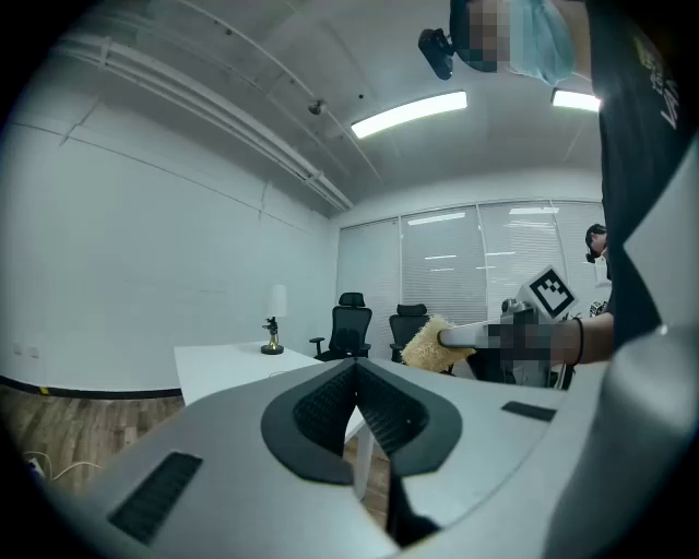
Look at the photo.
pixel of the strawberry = not in frame
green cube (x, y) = not found
